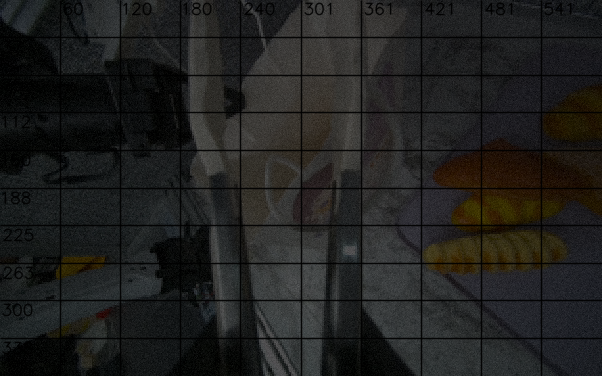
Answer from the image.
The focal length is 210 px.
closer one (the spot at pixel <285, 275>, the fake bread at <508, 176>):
the fake bread at <508, 176>
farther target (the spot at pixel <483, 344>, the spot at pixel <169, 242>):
the spot at pixel <169, 242>
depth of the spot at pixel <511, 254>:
0.251 metres
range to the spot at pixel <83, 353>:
0.587 metres
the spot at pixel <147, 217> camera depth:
0.676 metres
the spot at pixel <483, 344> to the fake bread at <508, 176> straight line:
0.216 metres
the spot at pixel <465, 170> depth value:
0.300 metres
